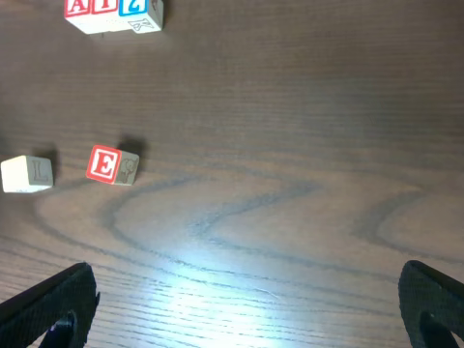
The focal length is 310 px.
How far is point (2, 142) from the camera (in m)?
0.340
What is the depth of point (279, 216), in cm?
26.6
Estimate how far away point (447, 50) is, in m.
0.246
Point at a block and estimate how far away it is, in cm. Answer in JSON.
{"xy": [27, 178], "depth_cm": 29.1}
